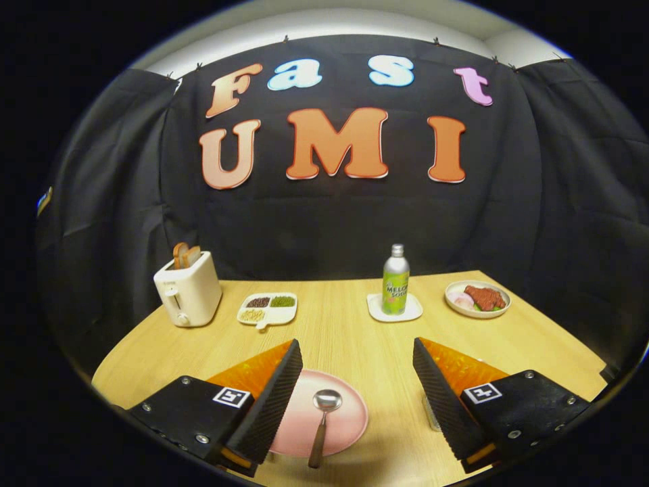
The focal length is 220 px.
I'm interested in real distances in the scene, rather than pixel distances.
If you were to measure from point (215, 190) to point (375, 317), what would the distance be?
2.614ft

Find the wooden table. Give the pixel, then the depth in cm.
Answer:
(357, 338), 42.1 cm

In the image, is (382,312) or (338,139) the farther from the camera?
(338,139)

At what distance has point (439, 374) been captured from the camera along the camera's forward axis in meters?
0.079

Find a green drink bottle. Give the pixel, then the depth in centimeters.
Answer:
(396, 281), 45.8 centimeters

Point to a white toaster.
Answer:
(188, 289)

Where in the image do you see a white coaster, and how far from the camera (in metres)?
[412,311], 0.490 metres

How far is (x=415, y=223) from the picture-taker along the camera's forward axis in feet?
2.461

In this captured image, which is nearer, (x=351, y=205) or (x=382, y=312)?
(x=382, y=312)

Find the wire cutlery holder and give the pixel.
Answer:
(429, 412)

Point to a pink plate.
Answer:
(344, 423)

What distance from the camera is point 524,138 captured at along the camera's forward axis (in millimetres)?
561

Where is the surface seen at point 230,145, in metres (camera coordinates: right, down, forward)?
(-0.385, -0.441, 0.744)

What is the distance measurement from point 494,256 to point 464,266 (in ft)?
0.510

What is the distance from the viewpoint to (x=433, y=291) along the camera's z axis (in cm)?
58.3

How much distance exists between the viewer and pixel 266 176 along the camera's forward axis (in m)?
0.765

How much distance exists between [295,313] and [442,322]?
35.6 centimetres

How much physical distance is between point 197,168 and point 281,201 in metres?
0.448

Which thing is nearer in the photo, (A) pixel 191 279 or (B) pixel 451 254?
(A) pixel 191 279

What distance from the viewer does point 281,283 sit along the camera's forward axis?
2.410 ft

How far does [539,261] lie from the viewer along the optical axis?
609 mm

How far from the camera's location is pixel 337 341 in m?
0.417

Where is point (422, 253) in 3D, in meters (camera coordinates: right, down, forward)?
(0.369, 0.044, 0.777)
